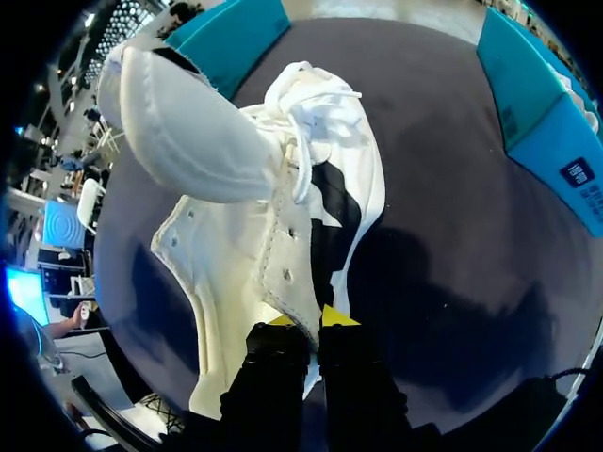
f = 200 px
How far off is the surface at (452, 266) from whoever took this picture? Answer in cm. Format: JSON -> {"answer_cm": 15.3}
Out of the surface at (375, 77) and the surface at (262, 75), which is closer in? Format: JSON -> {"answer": "surface at (375, 77)"}
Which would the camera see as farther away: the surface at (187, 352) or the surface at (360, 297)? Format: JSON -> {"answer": "surface at (187, 352)"}
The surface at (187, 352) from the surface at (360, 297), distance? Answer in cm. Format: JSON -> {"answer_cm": 26.7}
